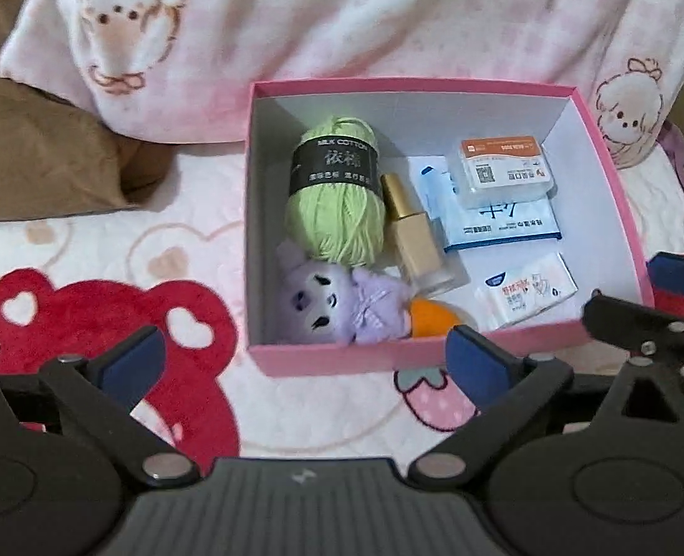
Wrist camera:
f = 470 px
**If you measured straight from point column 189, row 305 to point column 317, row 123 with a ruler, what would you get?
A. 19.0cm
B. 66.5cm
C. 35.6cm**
A

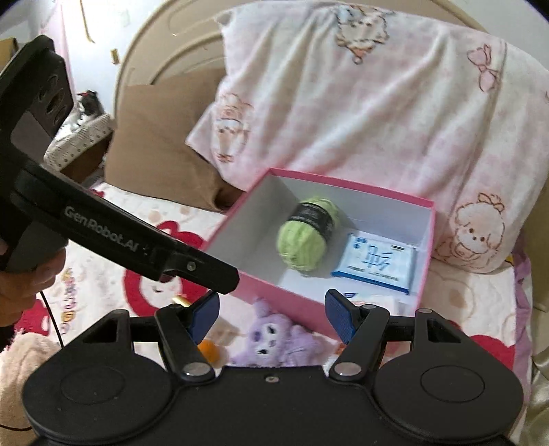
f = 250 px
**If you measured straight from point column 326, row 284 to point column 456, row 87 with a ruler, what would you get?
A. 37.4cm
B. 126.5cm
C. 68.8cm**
A

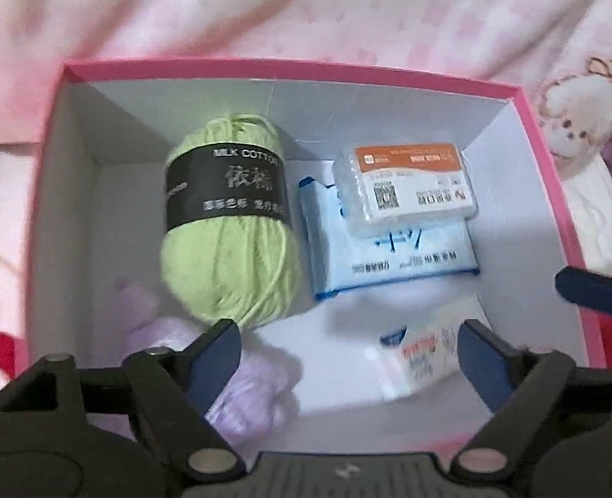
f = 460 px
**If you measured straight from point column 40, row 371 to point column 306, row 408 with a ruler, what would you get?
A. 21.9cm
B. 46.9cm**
A

